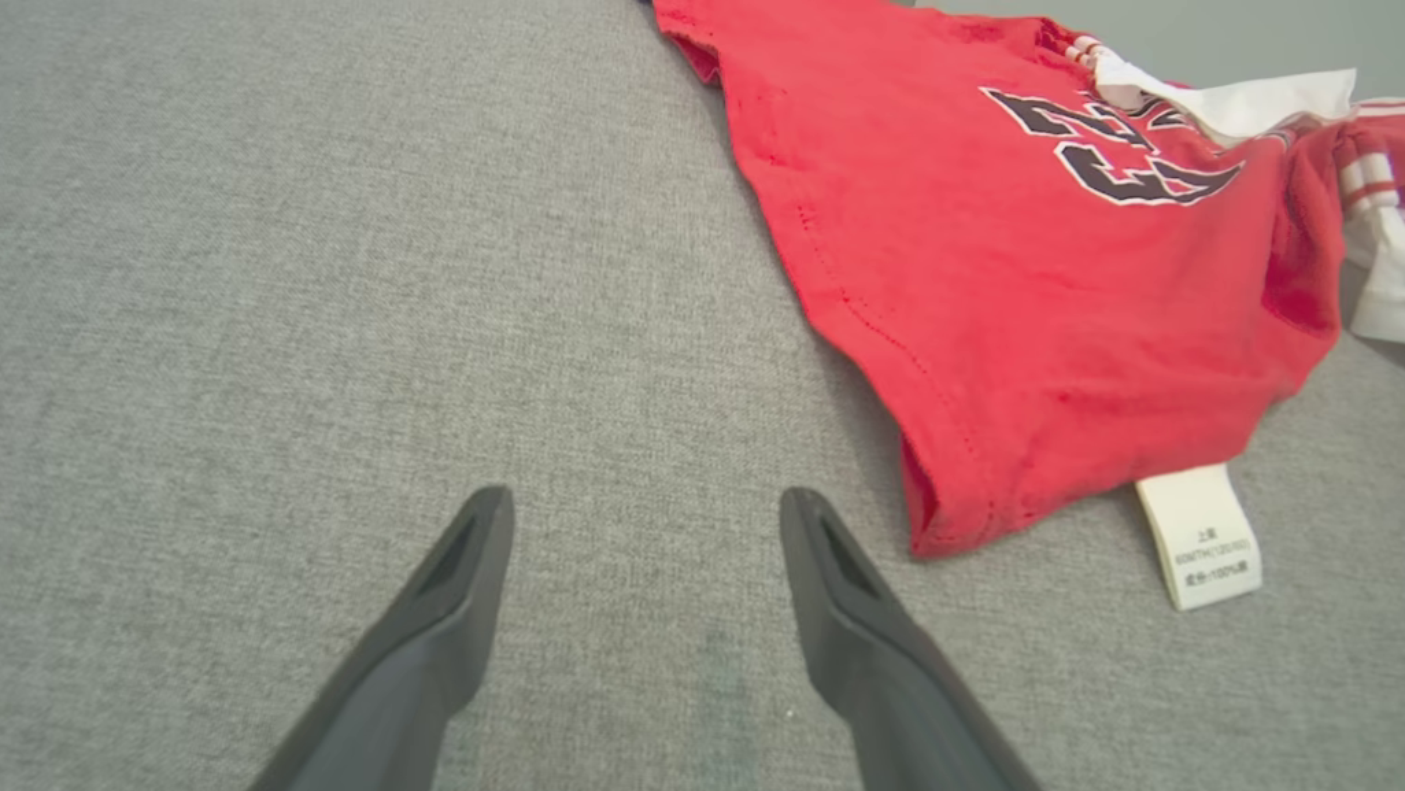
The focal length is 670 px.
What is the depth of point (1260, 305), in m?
0.19
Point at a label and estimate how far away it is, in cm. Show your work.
Pixel: (1200, 536)
Edge pixels: (1182, 471), (1223, 601)
Span in pixels = √((1223 − 1182)² + (601 − 471)²) = 136 px
Real span ≈ 3.1 cm
Depth = focal length × real span ÷ span in pixels = 670 × 3.1 ÷ 136 = 15.3 cm
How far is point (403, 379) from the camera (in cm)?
14.8
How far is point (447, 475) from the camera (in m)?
0.14
